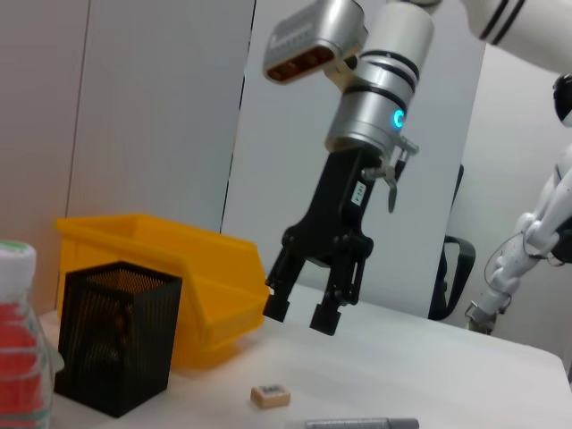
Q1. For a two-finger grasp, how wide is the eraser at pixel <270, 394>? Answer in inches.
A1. That'd be about 0.8 inches.

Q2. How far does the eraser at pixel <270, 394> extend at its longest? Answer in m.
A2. That's around 0.039 metres.

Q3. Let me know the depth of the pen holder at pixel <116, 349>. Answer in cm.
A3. About 44.7 centimetres.

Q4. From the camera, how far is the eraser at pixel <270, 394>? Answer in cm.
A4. Estimated at 51.3 centimetres.

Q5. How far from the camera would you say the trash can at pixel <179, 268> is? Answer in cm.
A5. Its depth is about 54.0 centimetres.

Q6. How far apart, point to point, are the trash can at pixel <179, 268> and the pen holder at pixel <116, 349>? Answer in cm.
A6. Close to 11.4 centimetres.

